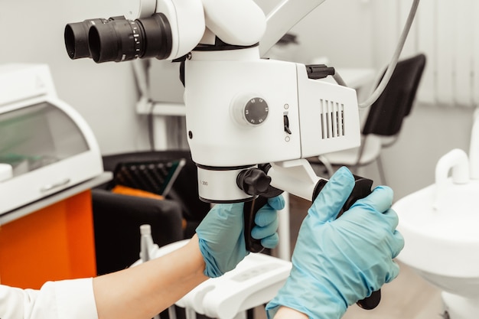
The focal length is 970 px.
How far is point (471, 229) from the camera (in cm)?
177.9
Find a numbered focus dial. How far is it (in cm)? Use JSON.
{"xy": [250, 110], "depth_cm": 104.9}
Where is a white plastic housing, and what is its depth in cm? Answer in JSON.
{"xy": [282, 96], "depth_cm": 109.4}
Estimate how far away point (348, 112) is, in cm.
116.4
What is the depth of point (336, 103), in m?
1.147
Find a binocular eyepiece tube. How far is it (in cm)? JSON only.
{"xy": [119, 38], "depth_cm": 102.2}
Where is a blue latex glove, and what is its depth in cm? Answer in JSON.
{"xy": [232, 234], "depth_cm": 131.7}
